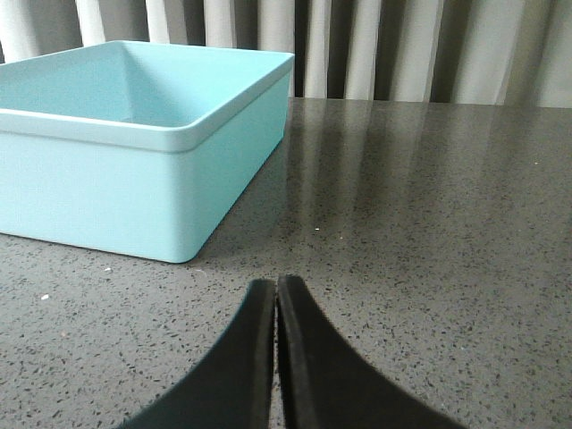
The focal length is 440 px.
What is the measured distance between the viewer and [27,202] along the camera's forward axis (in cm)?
30.6

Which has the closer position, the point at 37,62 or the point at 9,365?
the point at 9,365

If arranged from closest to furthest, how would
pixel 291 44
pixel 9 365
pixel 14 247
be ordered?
1. pixel 9 365
2. pixel 14 247
3. pixel 291 44

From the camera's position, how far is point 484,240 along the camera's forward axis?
1.136 ft

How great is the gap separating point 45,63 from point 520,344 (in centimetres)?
48.2

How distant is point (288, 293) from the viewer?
0.10m

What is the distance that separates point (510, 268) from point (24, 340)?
12.36 inches

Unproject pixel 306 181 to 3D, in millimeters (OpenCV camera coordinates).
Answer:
(20, -13, 440)

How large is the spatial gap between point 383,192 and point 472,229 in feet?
0.29

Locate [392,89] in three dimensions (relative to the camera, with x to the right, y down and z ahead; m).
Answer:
(0.182, -0.180, 0.756)

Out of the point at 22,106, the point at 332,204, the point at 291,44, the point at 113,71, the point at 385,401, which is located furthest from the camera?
the point at 291,44

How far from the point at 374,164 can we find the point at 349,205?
0.348 ft

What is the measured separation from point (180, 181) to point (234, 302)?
8.3cm

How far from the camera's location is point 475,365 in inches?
9.33

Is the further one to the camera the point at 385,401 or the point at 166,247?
the point at 166,247

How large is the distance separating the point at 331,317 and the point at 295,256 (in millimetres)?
66

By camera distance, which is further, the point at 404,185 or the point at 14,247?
the point at 404,185

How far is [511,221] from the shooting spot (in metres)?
0.38

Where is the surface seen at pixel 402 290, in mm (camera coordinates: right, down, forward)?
(77, 63, 291)

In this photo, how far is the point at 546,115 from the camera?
2.144 feet

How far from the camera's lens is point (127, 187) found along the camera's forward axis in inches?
11.09

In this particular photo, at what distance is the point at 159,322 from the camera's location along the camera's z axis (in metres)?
0.26

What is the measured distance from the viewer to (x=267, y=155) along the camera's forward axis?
1.609ft
